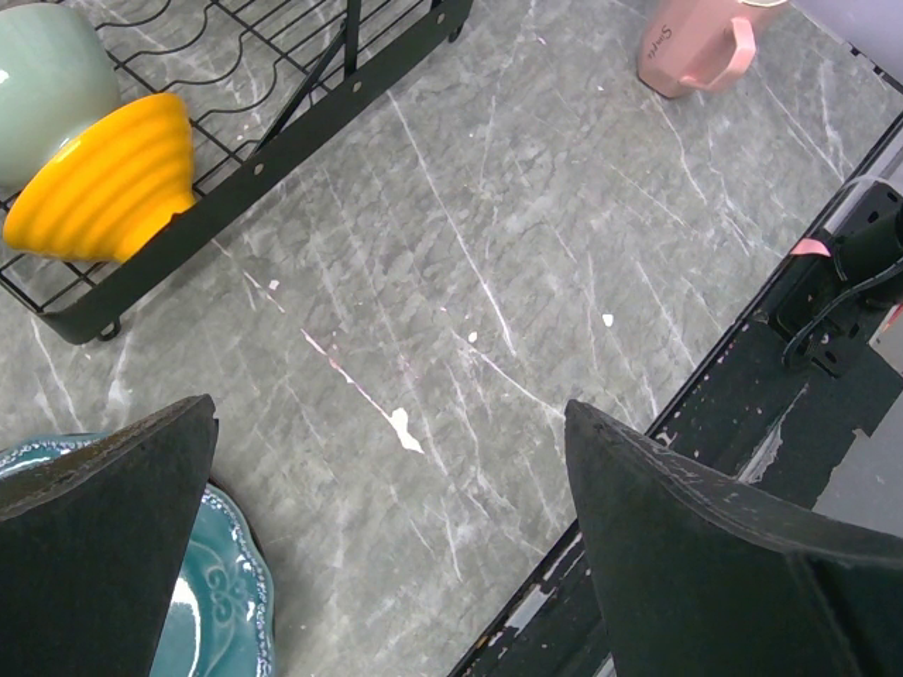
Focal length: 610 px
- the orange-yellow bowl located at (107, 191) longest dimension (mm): 109
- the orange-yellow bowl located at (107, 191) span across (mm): 62
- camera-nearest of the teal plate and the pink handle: teal plate
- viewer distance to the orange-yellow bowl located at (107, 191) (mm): 315
